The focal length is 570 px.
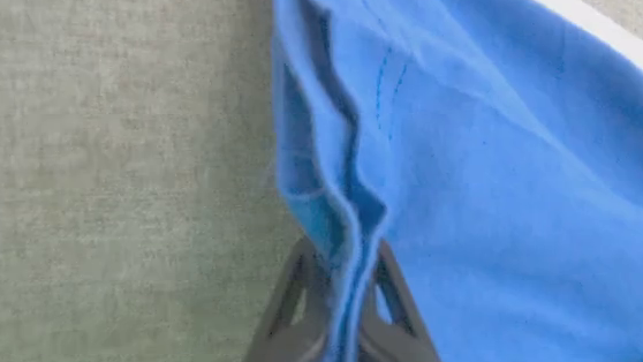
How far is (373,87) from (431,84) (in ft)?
0.06

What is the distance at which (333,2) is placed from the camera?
140mm

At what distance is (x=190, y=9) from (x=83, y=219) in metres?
0.06

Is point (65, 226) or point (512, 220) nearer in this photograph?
point (65, 226)

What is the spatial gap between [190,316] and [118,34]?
0.225 feet

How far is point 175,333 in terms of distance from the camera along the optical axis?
130 millimetres

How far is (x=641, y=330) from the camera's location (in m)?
0.16

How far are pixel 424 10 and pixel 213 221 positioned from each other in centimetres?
8.0

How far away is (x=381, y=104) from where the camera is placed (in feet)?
0.45

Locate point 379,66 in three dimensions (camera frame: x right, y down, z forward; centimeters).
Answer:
(1.4, -2.8, 13.8)

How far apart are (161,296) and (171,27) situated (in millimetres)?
65

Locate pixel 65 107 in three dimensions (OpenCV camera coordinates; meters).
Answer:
(-0.058, -0.017, 0.128)

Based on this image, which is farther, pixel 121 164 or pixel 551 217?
pixel 551 217

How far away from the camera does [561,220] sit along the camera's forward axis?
151 millimetres

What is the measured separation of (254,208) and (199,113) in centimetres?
2.7

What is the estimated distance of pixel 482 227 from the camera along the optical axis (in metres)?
0.14

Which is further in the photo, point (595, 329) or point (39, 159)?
point (595, 329)

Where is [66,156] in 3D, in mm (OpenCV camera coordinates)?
(-57, -6, 126)

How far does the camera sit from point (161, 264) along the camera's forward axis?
0.13 metres

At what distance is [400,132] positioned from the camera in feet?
0.45

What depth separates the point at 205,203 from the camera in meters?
0.14
